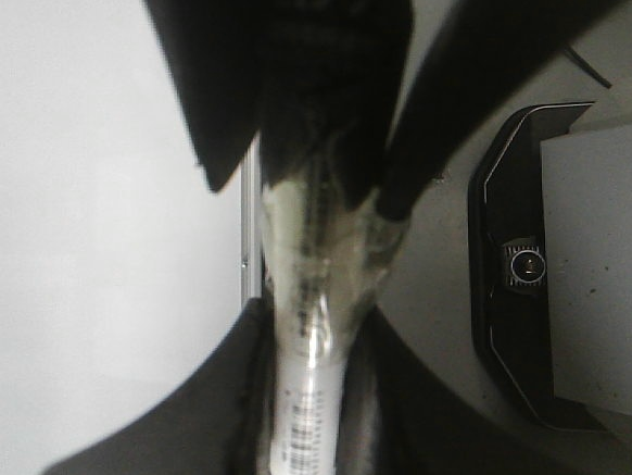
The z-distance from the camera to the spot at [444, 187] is 39 inches.
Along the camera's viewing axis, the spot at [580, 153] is 29 inches out.
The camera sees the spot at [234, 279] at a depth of 15 inches.
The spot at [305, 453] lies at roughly 4 inches from the camera.
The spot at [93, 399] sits 12 inches from the camera.
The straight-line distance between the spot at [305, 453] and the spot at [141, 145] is 10 inches.
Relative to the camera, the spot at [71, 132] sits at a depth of 11 inches.
